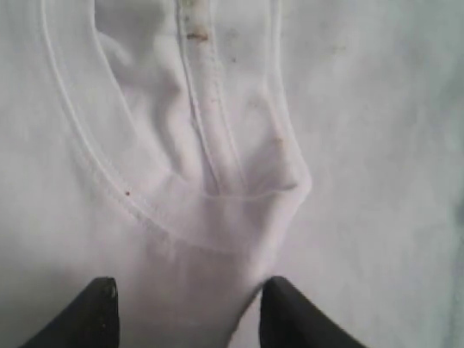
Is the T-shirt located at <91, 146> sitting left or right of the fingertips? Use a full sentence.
Relative to the end effector, the T-shirt located at <91, 146> falls on the left.
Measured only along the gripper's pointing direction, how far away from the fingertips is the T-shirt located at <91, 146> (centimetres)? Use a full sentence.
The remaining forward travel before the fingers are even with the T-shirt located at <91, 146> is 3cm.
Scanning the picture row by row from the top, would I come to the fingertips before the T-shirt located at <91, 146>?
No.
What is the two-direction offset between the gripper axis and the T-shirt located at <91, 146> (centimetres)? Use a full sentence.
In the gripper's own frame, pointing the fingers straight at the T-shirt located at <91, 146> calls for a shift of 3cm to the left and 4cm up.
